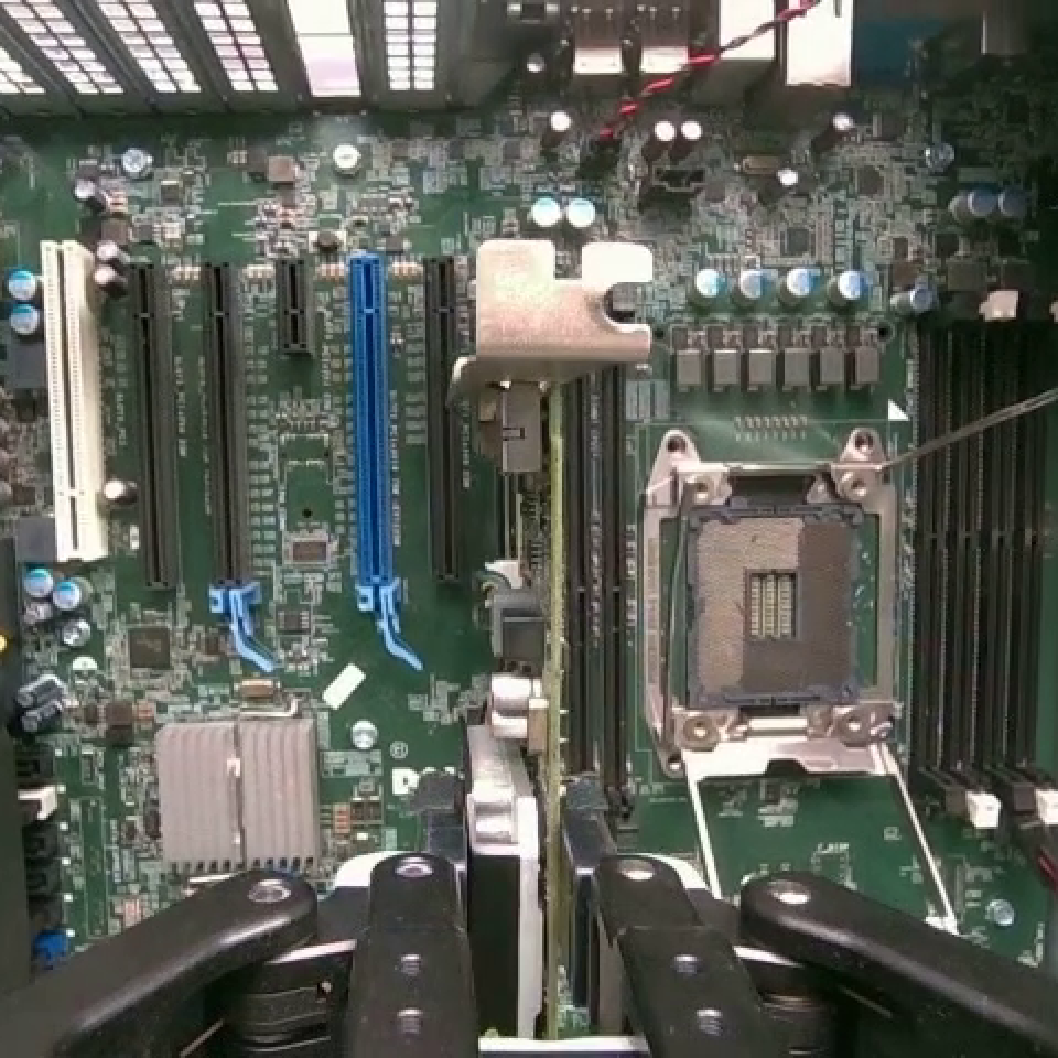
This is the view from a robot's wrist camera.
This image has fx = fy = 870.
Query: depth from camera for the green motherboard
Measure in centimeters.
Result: 25.3
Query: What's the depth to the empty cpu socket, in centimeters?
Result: 25.5
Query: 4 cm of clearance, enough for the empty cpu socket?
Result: No.
